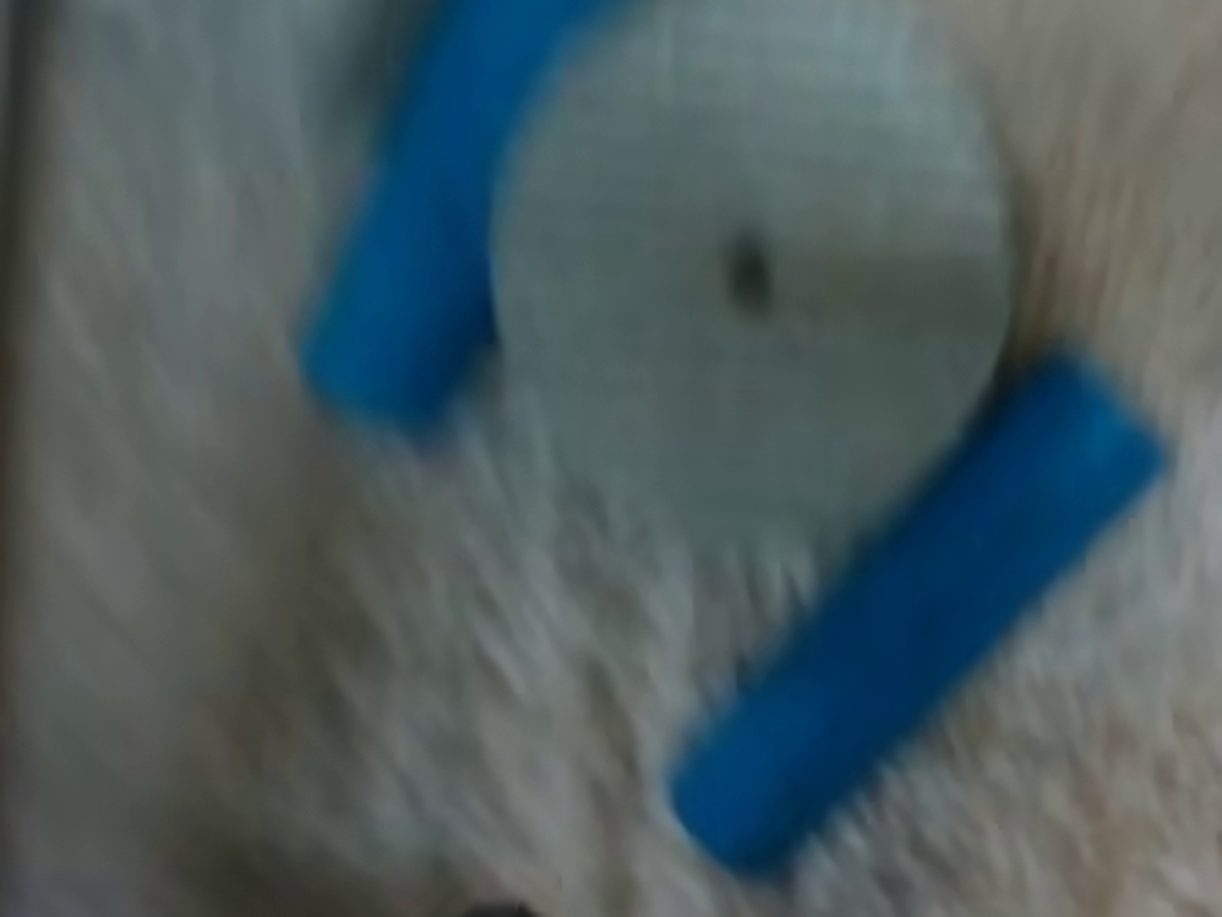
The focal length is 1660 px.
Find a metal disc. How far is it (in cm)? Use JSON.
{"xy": [754, 230], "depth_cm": 15.2}
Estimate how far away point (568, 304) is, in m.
0.156
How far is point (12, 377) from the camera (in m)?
0.198
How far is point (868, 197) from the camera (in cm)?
15.0
